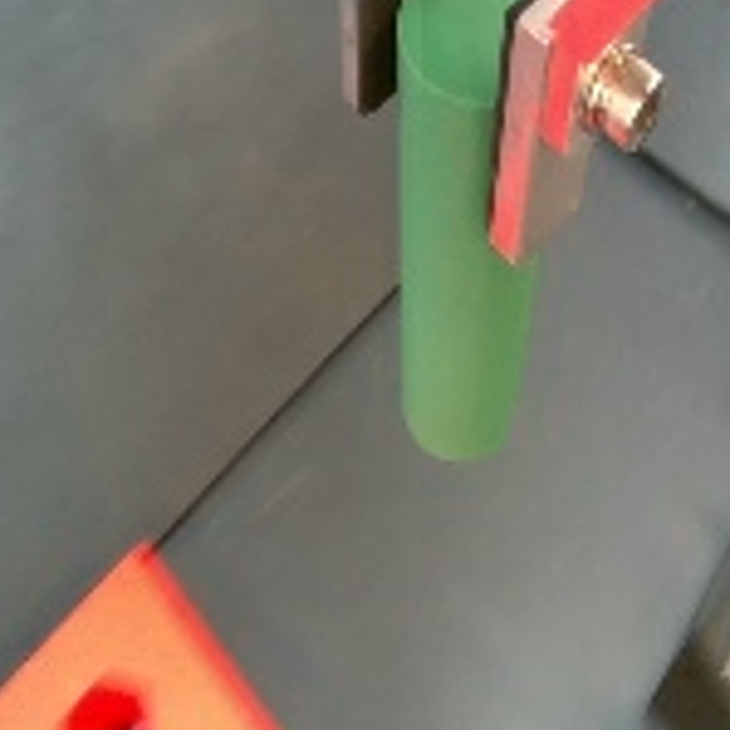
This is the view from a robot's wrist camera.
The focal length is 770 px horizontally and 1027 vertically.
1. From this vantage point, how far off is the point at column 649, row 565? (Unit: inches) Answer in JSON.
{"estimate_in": 14.8}
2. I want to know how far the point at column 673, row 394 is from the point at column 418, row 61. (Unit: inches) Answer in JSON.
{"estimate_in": 12.8}
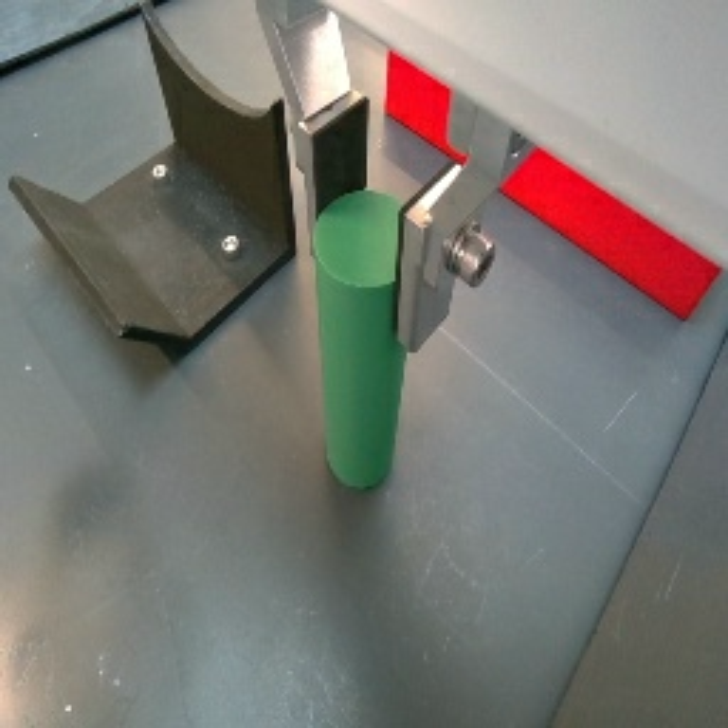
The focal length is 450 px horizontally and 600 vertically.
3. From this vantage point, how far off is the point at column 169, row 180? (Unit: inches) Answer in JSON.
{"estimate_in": 11.4}
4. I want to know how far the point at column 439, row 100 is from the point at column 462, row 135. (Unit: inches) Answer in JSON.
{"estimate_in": 8.5}
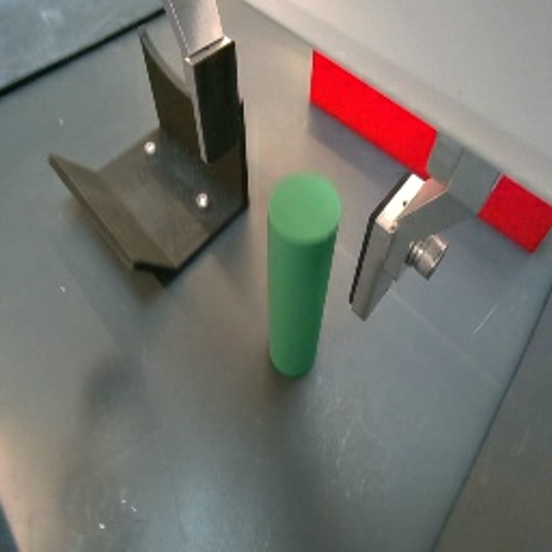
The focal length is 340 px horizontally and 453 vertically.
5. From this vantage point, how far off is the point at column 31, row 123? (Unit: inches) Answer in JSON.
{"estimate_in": 13.6}
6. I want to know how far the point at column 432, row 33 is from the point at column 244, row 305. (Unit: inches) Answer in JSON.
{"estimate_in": 7.7}
